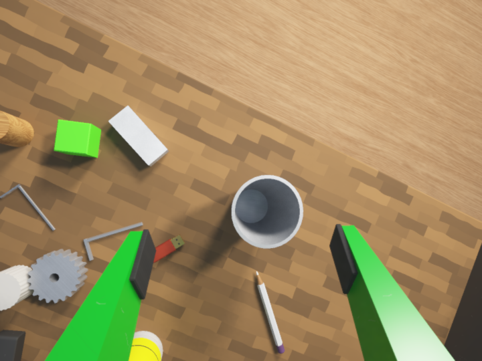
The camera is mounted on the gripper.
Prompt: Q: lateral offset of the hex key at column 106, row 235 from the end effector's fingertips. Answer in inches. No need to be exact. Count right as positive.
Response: -6

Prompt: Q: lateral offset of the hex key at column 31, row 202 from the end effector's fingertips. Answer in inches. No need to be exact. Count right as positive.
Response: -9

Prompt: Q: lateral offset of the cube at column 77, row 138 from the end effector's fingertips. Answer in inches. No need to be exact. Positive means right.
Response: -6

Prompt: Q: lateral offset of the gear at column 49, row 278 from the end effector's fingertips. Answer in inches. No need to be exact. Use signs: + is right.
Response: -8

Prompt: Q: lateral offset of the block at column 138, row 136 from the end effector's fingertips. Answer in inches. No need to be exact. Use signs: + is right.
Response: -4

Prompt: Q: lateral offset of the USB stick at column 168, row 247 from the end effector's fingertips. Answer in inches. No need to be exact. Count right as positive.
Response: -3

